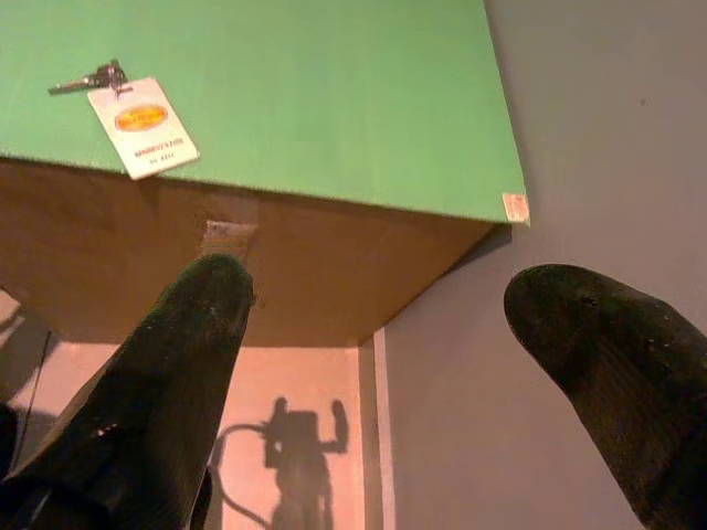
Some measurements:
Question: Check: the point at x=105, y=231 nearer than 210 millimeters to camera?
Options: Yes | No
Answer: No

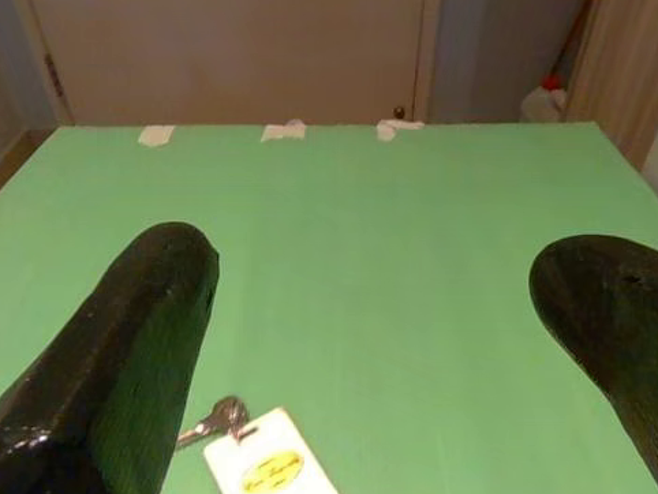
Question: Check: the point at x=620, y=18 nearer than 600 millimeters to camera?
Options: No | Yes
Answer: No

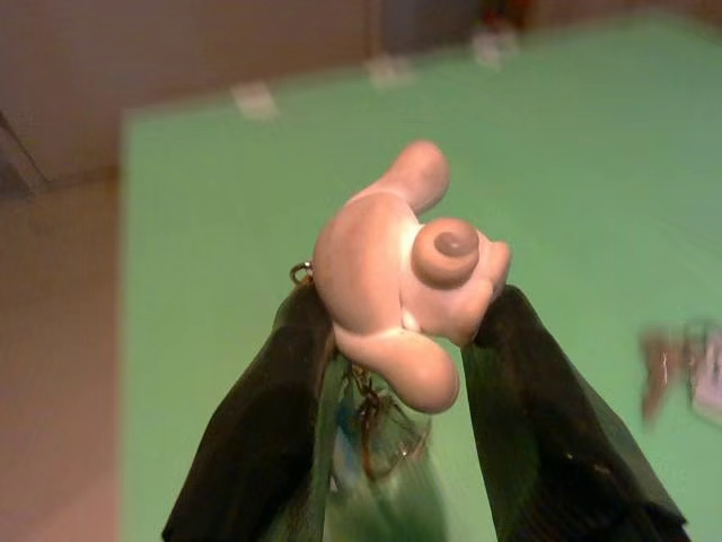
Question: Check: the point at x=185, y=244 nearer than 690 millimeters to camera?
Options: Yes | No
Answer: Yes

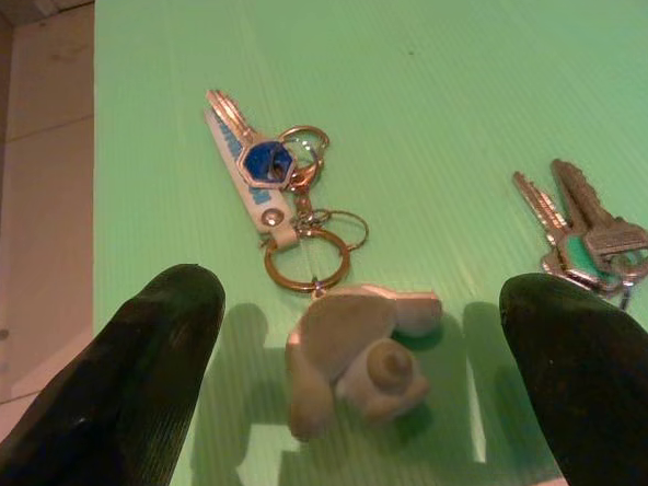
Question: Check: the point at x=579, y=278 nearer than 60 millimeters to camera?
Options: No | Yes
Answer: No

